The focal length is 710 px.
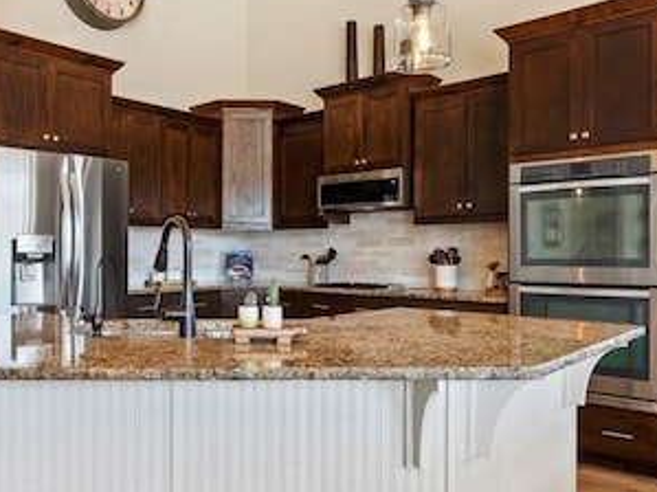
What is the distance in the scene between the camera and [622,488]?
144 inches

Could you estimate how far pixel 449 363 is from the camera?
5.50 ft

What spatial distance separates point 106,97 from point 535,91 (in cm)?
260

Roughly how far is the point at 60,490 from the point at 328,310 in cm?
347

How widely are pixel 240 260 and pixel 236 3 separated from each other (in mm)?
2246

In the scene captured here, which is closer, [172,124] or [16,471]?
[16,471]

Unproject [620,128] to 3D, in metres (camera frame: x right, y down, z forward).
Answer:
(1.48, -0.60, 3.90)

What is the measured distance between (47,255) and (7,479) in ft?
7.56

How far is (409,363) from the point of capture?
5.47ft

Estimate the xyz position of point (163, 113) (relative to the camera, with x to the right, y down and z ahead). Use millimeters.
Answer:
(-1226, -980, 5115)

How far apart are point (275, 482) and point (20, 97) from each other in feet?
10.0

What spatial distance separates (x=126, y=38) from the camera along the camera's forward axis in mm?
5239

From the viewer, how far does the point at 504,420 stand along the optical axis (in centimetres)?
222

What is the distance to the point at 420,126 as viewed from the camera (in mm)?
4911

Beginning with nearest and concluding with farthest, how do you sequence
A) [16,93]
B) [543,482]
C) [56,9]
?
[543,482], [16,93], [56,9]

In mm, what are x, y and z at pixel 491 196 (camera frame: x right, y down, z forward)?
(993, -307, 4627)

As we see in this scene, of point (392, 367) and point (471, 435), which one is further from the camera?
point (471, 435)

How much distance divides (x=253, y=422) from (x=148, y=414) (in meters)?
0.28

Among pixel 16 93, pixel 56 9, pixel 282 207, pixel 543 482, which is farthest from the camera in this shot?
pixel 282 207

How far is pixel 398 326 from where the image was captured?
2479 millimetres

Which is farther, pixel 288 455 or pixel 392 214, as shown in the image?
pixel 392 214

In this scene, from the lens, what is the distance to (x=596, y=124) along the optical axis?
397 centimetres

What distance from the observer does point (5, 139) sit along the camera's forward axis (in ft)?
12.6
